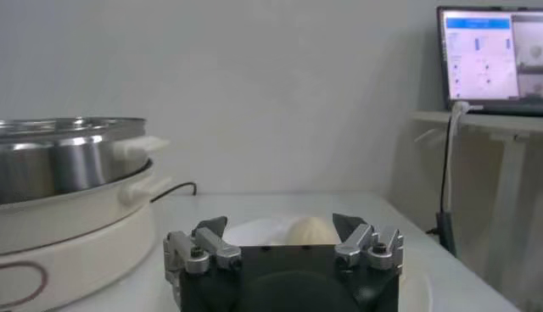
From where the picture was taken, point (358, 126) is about 30.5 inches away.
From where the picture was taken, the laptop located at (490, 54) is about 27.4 inches away.
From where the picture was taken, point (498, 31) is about 27.7 inches away.
